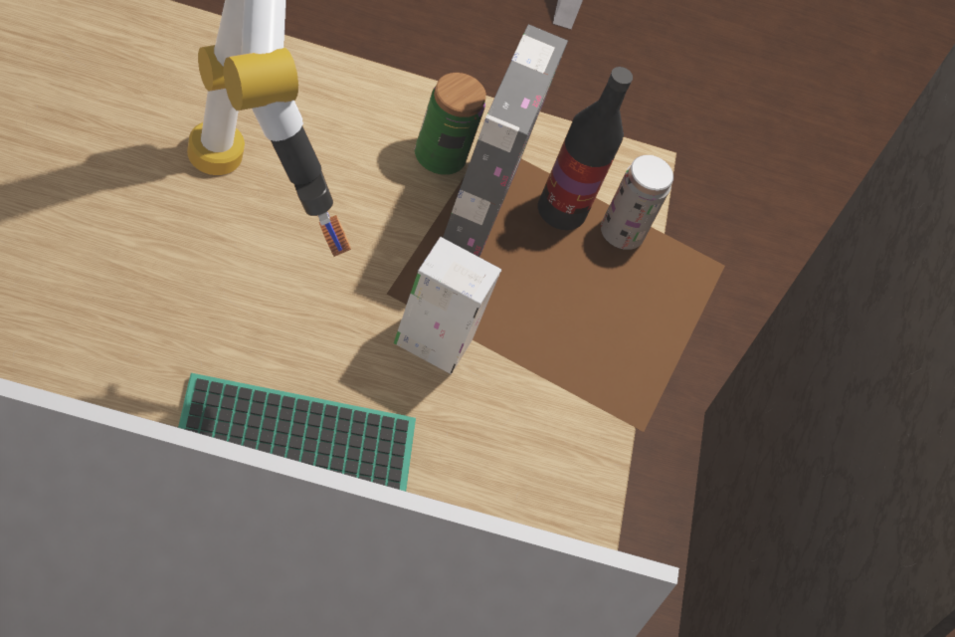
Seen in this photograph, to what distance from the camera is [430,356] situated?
2.212 metres

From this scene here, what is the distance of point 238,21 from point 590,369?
26.75 inches

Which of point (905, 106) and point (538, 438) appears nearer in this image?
point (538, 438)

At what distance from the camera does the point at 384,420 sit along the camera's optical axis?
2136mm

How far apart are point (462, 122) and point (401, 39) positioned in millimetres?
1221

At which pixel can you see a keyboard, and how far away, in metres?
(302, 428), 2.102 metres

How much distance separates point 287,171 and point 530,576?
542 mm

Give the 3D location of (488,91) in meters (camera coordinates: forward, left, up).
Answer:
(3.454, -0.024, 0.483)

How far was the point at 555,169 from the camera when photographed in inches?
92.06

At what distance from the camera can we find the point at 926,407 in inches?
78.57

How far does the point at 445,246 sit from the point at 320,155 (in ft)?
1.162

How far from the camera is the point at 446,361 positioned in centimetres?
220.4

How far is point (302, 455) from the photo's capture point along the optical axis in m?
2.080

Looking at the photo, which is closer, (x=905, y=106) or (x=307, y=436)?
(x=307, y=436)

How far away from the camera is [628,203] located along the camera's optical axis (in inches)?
91.70

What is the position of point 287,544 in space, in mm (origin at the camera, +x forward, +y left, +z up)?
(1912, 223, -266)

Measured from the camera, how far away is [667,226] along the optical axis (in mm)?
3359
